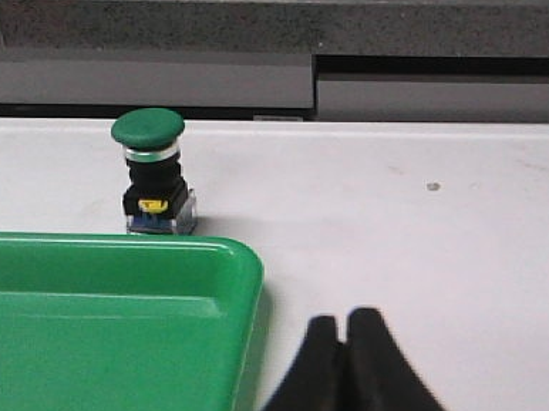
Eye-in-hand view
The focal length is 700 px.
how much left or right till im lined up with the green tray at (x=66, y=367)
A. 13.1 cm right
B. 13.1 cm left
B
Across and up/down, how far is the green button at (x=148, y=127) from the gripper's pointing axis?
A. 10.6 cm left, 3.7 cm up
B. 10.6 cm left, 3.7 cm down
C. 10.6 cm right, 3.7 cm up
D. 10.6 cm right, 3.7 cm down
B
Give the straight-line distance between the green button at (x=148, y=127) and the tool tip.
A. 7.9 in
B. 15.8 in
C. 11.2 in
C
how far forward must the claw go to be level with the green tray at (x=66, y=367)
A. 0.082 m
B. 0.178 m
B
